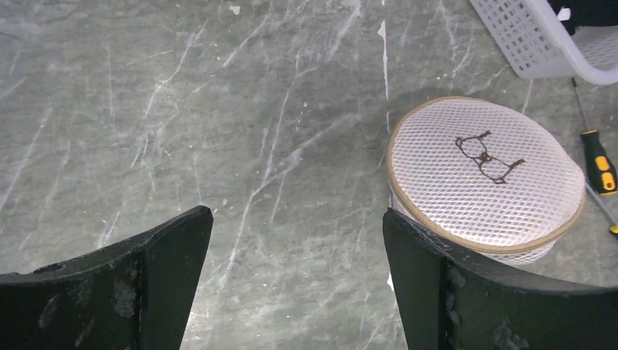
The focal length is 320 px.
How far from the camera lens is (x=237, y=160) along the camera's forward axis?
1.156ft

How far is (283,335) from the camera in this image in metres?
0.35

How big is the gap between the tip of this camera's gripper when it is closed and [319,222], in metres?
0.22

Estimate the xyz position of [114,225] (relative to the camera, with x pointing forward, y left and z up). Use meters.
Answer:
(0.330, 0.206, -0.052)

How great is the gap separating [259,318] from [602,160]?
0.47 meters

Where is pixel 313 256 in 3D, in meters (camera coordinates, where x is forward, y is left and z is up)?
(0.358, -0.006, -0.090)

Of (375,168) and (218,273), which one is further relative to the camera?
(375,168)

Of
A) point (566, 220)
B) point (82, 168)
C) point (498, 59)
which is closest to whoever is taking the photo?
point (566, 220)

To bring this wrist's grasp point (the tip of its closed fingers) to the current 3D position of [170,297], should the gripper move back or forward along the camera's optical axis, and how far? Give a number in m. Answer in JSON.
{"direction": "back", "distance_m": 0.042}

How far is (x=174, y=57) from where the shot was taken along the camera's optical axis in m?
0.35

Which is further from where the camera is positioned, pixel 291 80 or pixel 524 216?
pixel 291 80

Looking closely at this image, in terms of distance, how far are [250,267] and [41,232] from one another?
0.712 ft

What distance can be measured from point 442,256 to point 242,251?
0.29 m

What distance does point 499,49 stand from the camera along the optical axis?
407 millimetres

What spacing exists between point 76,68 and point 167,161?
13.8 centimetres

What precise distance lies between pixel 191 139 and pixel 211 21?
13.8cm

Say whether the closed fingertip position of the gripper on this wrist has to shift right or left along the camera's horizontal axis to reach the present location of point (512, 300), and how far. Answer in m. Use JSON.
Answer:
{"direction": "right", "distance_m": 0.042}

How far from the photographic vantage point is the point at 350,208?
0.37m

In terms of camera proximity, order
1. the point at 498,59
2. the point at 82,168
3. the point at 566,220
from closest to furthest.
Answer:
1. the point at 566,220
2. the point at 82,168
3. the point at 498,59

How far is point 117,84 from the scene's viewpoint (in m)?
0.34

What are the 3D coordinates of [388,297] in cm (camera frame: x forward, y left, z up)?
(36.8, -9.4, -14.1)

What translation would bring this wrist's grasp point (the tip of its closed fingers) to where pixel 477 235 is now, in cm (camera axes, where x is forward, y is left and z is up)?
(9.2, -13.7, -2.8)

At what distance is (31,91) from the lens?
32.6cm

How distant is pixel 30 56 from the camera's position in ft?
1.08

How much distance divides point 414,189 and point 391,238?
0.485 ft

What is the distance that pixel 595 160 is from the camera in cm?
40.1
